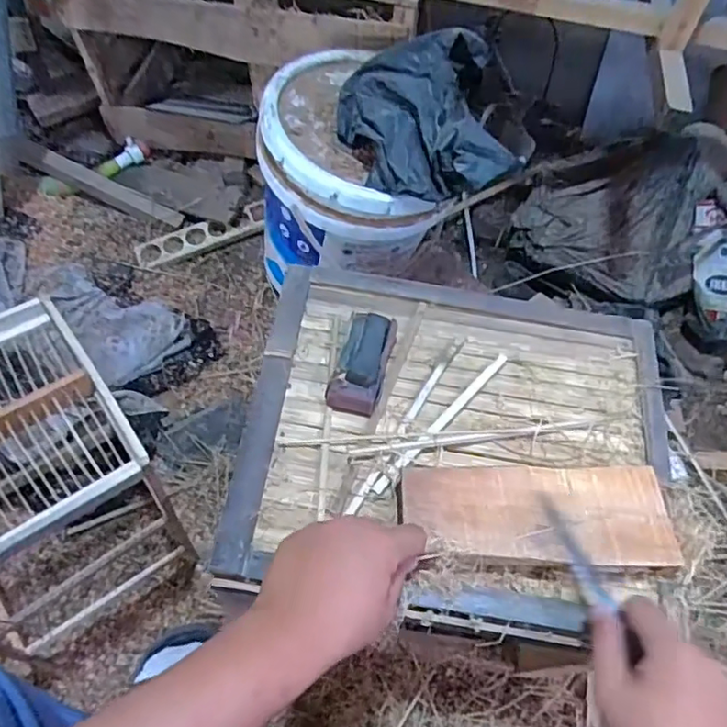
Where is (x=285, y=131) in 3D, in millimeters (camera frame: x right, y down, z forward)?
(-104, -308, 778)

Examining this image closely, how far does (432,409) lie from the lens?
565 mm

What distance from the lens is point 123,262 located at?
106.8 centimetres

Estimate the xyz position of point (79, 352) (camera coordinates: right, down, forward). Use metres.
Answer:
(-0.270, -0.010, 0.557)

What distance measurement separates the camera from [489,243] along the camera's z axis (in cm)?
122.3

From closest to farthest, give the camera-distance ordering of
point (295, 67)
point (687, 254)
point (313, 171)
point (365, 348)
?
point (365, 348), point (313, 171), point (295, 67), point (687, 254)

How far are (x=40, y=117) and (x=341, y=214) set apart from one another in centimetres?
88.5

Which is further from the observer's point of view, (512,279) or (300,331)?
(512,279)

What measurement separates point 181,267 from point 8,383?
554mm

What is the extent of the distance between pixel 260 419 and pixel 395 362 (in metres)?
0.150

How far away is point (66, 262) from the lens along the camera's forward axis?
1.034 m

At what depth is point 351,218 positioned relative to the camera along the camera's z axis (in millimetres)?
785

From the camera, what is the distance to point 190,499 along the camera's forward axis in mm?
841

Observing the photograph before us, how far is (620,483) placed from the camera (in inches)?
20.38

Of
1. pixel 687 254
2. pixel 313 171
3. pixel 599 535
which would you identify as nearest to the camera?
pixel 599 535

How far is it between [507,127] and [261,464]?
1113 mm

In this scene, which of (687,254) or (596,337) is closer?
(596,337)

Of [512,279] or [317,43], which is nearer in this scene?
[317,43]

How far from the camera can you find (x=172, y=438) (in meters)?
0.872

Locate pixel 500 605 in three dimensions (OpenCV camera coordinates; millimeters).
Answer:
(112, 197, 477)

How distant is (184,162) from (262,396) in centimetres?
85.7

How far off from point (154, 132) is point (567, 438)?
3.519 ft

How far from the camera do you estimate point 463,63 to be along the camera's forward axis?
0.726 metres
